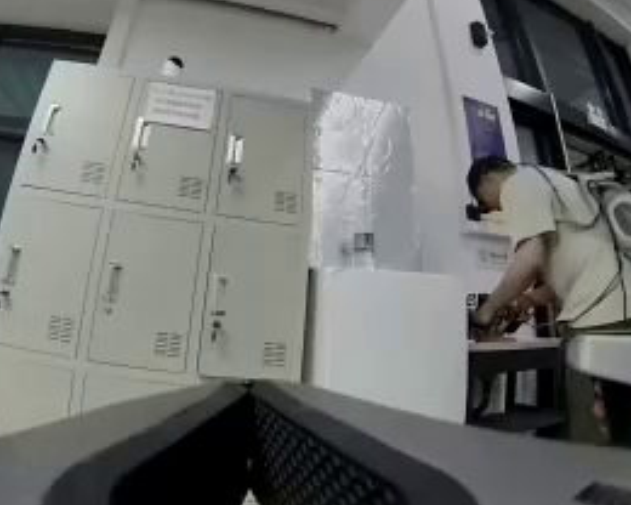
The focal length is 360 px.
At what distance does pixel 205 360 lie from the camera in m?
0.968

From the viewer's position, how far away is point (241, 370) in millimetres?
998

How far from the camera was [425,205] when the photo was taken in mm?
1811

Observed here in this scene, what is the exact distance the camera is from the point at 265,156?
111.1cm

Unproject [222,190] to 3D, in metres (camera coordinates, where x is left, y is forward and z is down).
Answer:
(0.275, 1.048, -0.182)

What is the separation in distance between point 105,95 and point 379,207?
99.6 cm

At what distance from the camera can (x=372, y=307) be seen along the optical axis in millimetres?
1093

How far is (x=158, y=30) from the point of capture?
58.76 inches

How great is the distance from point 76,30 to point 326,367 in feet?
7.388

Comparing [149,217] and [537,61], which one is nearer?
[149,217]

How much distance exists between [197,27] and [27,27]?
1172 millimetres

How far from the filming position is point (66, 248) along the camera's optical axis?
86.9cm

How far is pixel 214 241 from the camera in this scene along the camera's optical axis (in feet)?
3.348

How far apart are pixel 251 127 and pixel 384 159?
51.2 cm

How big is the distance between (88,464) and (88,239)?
1.018m

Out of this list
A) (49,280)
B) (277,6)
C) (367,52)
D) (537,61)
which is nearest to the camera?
(49,280)

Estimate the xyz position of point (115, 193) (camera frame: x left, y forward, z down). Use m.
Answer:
(0.571, 0.936, -0.161)

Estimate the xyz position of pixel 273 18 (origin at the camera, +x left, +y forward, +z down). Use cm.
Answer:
(19.2, 171.4, -125.6)

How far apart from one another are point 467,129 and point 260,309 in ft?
5.401

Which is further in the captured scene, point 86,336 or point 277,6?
point 277,6

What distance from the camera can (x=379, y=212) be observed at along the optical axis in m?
1.285

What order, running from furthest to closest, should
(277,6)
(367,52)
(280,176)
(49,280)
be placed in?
(367,52) → (277,6) → (280,176) → (49,280)
